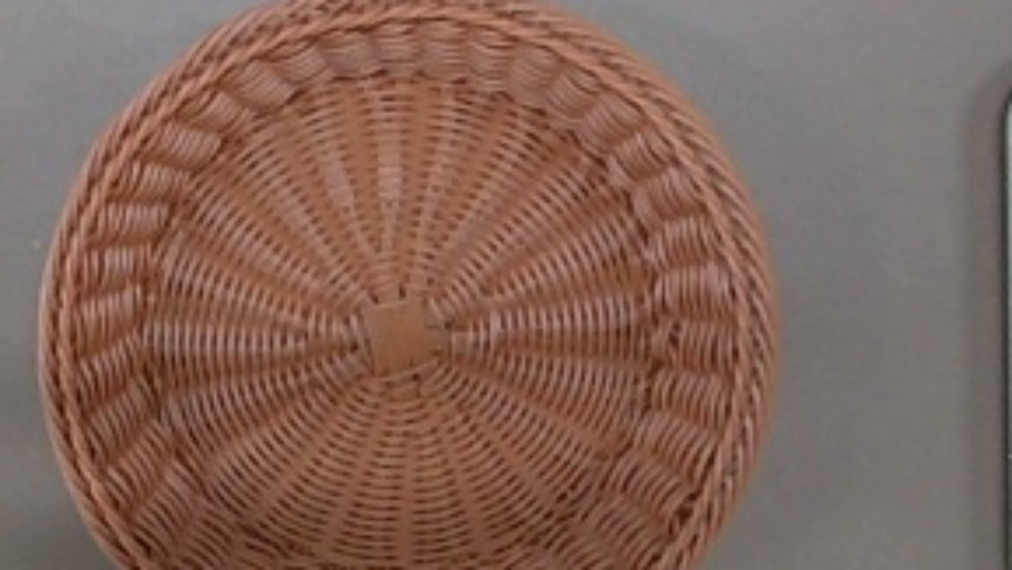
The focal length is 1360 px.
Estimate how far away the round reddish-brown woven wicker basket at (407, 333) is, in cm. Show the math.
Actual span ~ 29.0 cm
Edges: (43, 308), (772, 364)
Span in pixels = sqrt((772 - 43)**2 + (364 - 308)**2) = 731 px
Depth = focal length * actual span / span in pixels = 1360 * 29.0 / 731 = 54.0 cm
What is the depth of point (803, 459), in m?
0.60
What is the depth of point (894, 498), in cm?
59.8
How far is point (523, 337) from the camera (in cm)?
57.8
